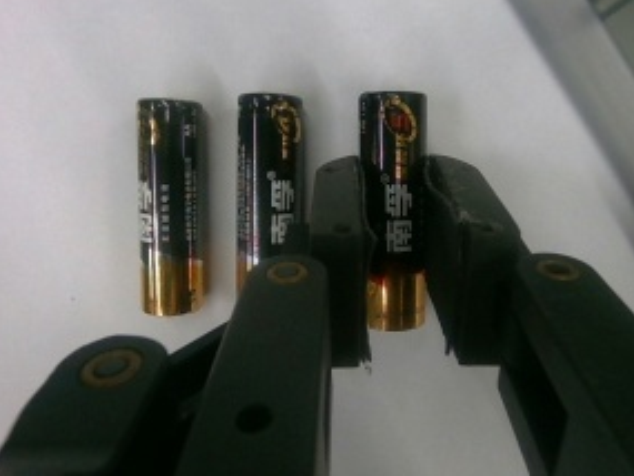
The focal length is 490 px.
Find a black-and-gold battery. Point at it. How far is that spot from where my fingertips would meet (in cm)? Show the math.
Where the fingertips would meet: pixel (395, 237), depth ≈ 11.2 cm
Black-and-gold battery: pixel (170, 116), depth ≈ 10.4 cm
Forward = object depth - fingertip depth = 10.4 - 11.2 = -0.8 cm
Right of the fingertips ≈ -4.9 cm
Down from the fingertips ≈ -2.6 cm
Total distance = sqrt(forward^2 + right^2 + down^2) = sqrt((-0.8)^2 + (-4.9)^2 + (-2.6)^2) = 5.6 cm
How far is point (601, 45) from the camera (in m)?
0.102
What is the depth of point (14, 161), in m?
0.124
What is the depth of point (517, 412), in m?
0.071
